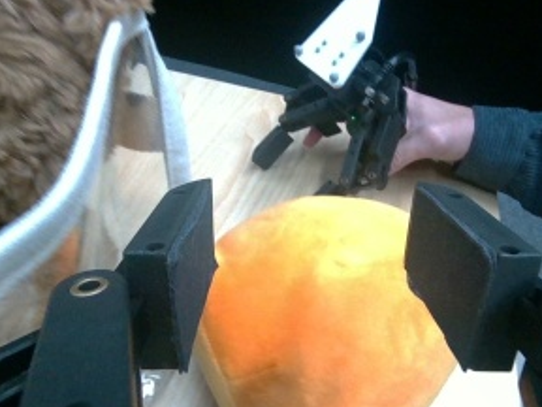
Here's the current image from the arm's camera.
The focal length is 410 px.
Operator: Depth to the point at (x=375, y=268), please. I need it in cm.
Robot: 18.6
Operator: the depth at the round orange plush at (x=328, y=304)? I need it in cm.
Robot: 17.4
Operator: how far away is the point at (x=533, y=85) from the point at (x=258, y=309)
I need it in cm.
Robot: 113.3
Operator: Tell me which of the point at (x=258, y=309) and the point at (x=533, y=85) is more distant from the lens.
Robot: point at (x=533, y=85)
